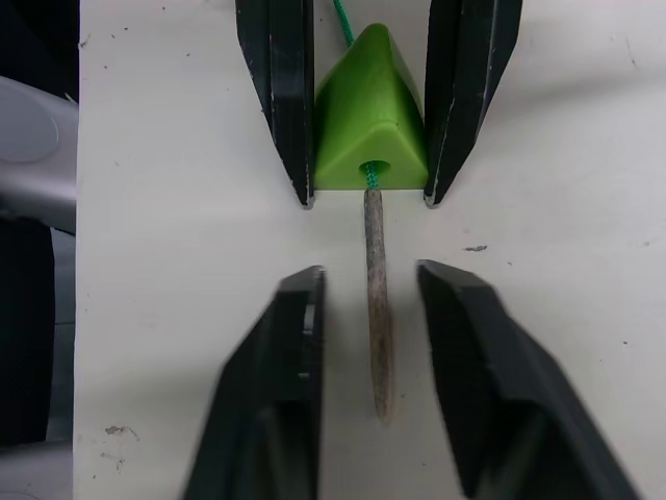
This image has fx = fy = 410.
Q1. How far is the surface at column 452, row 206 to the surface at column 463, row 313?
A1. 4.5 centimetres

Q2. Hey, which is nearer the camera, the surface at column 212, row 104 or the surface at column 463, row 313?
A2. the surface at column 463, row 313

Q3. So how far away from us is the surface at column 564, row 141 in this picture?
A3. 11.4 centimetres

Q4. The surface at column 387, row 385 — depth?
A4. 9.2 centimetres

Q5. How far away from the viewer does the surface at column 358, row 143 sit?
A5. 9.3 centimetres

